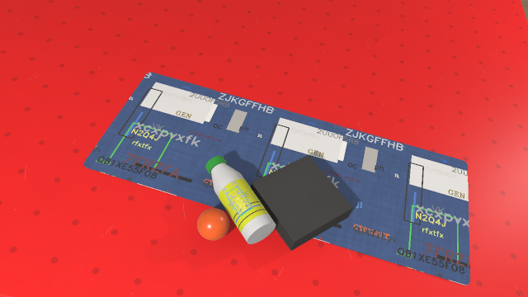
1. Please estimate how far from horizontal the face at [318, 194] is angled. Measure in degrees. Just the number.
0
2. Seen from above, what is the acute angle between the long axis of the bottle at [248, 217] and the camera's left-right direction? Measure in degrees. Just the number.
58
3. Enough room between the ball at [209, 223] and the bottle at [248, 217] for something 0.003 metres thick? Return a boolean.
True
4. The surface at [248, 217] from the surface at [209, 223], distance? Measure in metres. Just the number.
0.052
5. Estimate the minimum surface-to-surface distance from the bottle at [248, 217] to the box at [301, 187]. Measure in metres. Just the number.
0.005
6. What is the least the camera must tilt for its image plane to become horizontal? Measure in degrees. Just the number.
38
